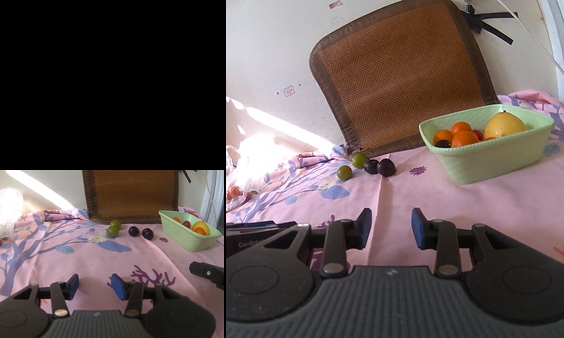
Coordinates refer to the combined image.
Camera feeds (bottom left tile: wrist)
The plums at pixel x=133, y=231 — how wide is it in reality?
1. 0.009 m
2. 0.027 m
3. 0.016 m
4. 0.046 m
2
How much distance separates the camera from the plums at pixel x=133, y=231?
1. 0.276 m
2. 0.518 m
1
